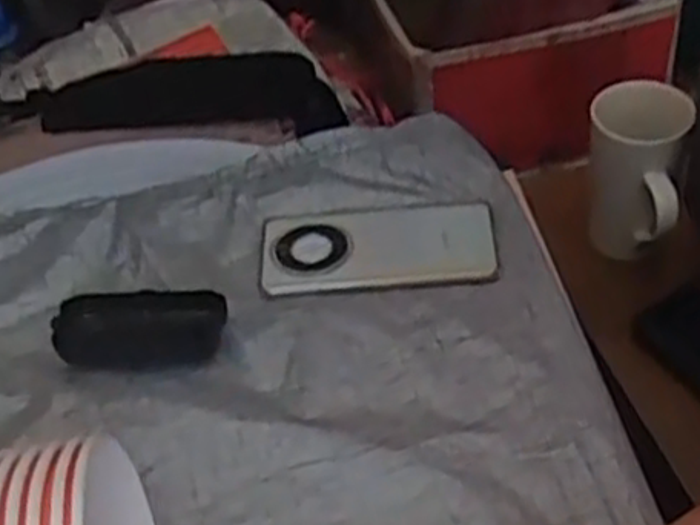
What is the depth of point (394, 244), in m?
0.704
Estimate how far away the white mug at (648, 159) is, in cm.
88.0
